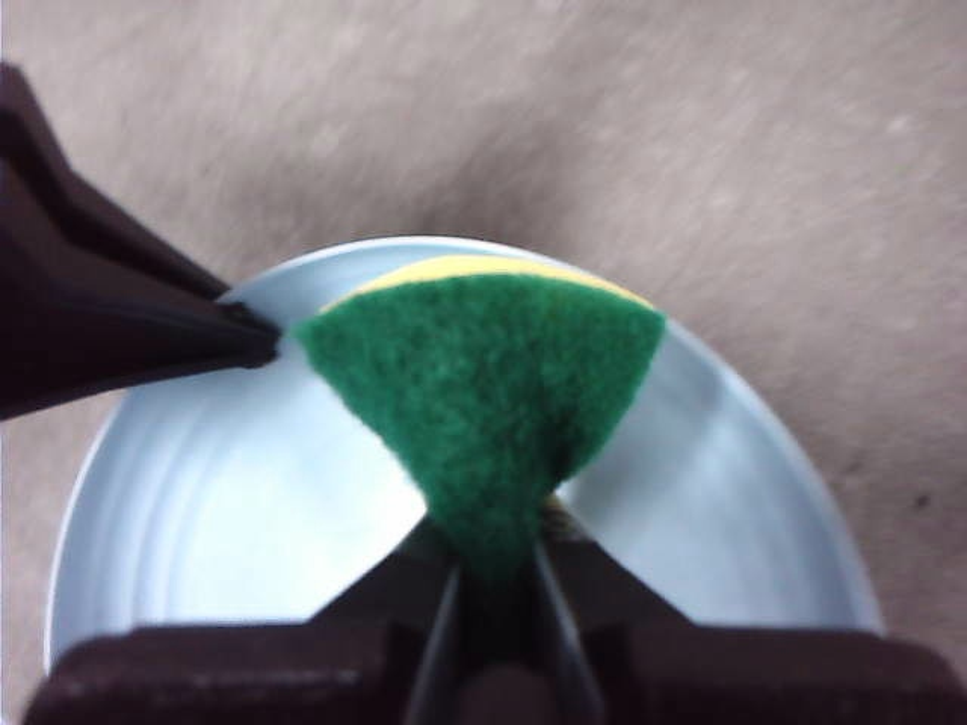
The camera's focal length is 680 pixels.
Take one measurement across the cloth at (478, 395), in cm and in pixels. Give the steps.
True size ≈ 4.8 cm
Edge pixels: (396, 457), (620, 289)
Size in the image = √((620 − 396)² + (457 − 289)²) = 280 px
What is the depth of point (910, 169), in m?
0.292
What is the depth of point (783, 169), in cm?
30.3
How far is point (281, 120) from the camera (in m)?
0.367
